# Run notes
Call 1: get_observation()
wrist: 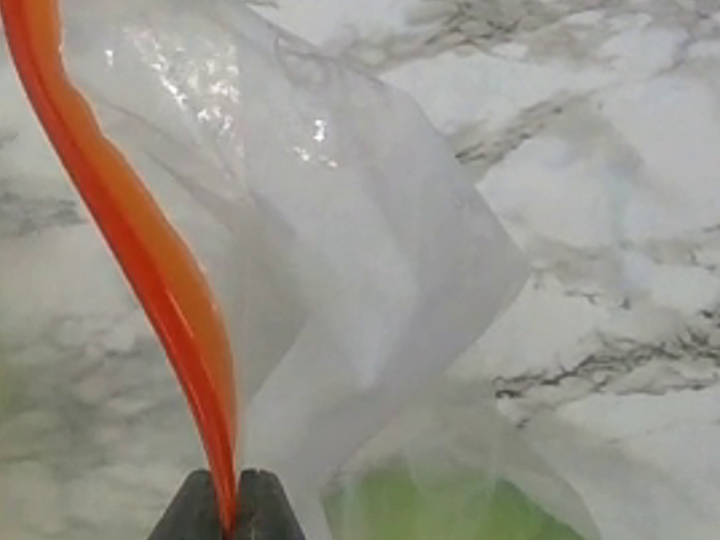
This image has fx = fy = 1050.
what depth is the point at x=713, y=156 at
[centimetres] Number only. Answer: 39.3
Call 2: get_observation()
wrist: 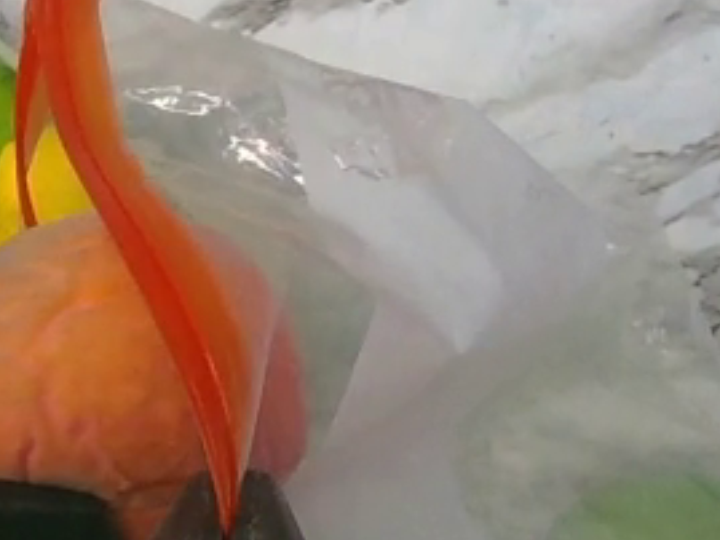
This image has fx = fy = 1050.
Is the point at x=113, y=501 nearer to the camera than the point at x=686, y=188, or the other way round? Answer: point at x=113, y=501
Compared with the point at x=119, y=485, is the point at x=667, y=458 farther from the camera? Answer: Yep
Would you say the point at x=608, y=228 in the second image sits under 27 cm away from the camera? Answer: Nope
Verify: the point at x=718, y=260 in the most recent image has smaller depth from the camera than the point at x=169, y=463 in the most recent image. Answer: Nope
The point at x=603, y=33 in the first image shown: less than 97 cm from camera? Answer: Yep
